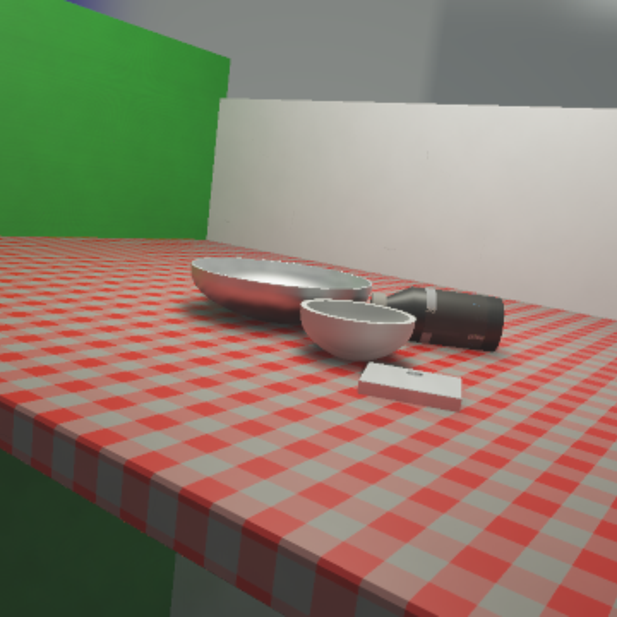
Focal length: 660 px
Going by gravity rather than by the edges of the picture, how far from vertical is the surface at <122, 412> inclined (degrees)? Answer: 90°
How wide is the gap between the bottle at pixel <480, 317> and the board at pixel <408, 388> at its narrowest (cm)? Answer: 12.3 cm
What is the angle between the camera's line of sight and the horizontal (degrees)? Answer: 10°
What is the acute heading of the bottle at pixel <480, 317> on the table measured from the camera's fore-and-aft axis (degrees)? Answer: 89°
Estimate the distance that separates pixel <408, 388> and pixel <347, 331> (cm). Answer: 8.1 cm
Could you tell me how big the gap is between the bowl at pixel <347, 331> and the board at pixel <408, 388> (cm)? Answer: 1.6 cm
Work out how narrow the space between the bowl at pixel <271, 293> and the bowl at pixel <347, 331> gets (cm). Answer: 0.6 cm
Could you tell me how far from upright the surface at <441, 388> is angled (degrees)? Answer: 88°
